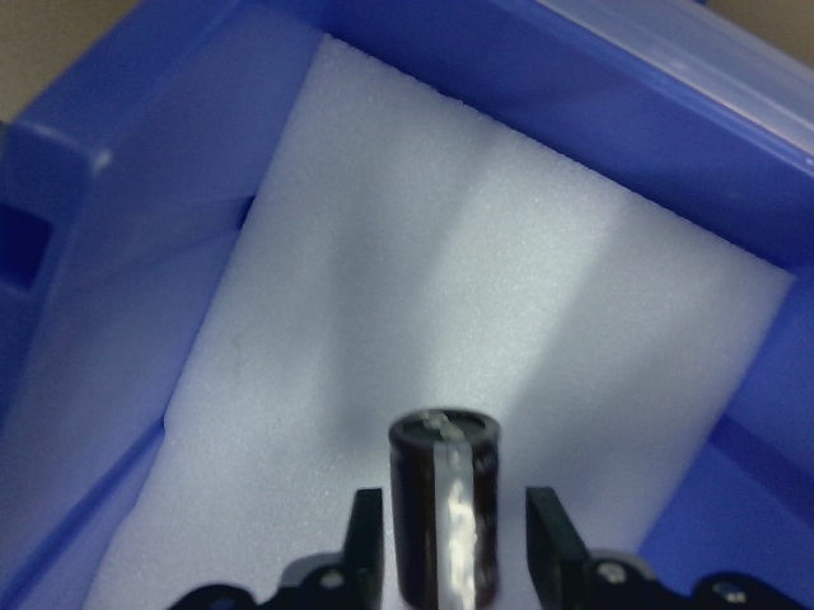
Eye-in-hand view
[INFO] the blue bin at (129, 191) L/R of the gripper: Left
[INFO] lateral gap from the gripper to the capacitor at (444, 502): 3 millimeters left
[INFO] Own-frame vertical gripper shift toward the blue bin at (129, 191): Up
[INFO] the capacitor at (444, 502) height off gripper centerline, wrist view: 8 millimeters up
